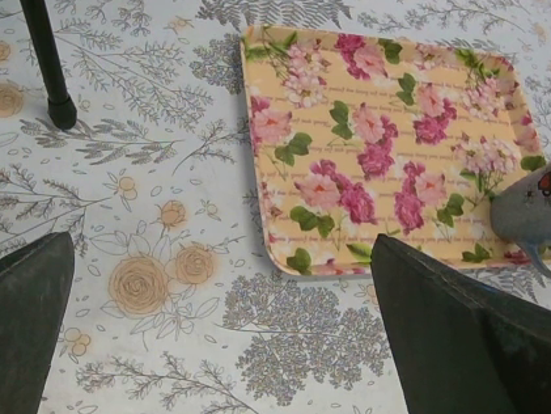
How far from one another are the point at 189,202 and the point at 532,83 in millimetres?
407

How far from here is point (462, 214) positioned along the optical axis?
1.511ft

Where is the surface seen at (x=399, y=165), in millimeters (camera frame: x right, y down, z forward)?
(106, -36, 450)

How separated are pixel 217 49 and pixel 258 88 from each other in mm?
48

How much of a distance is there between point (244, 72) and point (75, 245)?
0.608ft

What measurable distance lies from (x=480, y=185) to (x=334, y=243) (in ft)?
0.548

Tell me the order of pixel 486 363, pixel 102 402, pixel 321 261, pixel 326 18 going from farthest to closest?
pixel 326 18, pixel 321 261, pixel 102 402, pixel 486 363

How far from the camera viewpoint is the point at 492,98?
526mm

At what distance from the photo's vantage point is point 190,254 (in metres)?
0.357

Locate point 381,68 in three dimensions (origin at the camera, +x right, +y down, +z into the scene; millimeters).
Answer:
(97, -128, 480)

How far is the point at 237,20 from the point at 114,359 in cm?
29.3

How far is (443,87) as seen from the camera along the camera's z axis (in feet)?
1.650

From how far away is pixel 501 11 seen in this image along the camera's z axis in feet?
1.920

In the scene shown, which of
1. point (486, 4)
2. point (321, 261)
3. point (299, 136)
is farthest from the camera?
point (486, 4)

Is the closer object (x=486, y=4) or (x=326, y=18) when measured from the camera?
(x=326, y=18)

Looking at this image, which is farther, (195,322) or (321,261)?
(321,261)

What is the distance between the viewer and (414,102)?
481mm

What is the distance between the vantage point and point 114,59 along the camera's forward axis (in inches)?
15.01

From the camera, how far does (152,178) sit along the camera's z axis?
14.32 inches

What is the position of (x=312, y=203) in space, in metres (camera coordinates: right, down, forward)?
(0.028, -0.003, 0.405)

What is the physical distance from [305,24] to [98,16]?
0.186 m

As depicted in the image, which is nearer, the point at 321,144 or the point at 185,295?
the point at 185,295

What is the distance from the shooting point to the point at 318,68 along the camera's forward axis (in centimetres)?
45.1
